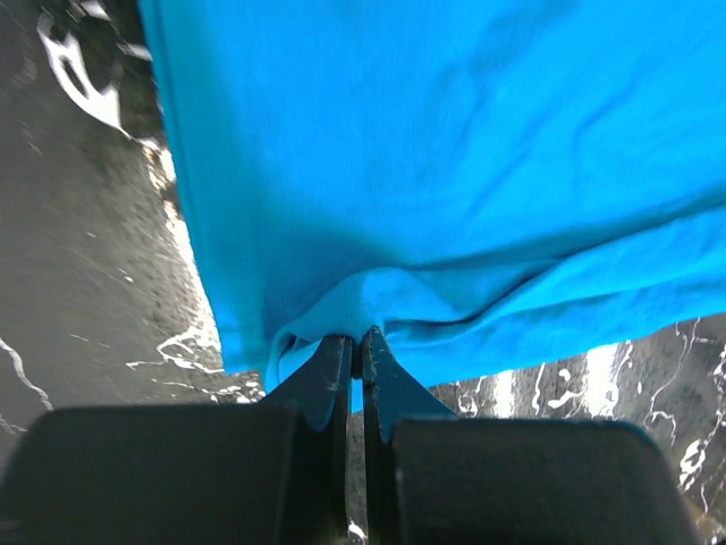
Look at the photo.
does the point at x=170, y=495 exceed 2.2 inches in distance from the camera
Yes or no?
No
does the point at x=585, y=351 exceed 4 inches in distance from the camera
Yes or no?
Yes
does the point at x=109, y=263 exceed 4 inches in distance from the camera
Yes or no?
Yes
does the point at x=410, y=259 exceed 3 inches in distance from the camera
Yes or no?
Yes
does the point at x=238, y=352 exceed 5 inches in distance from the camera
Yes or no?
Yes
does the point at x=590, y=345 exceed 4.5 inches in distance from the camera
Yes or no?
Yes
